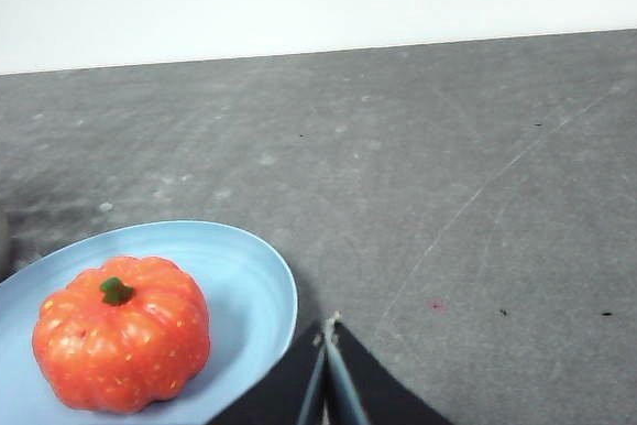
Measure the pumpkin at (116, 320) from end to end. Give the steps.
Real size: about 7.6 cm
Endpoints: (93, 268), (152, 401)
Size in pixels = sqrt((152 - 93)^2 + (401 - 268)^2) = 145 px
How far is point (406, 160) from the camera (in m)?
0.436
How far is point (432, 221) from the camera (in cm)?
35.7
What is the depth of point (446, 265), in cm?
31.7
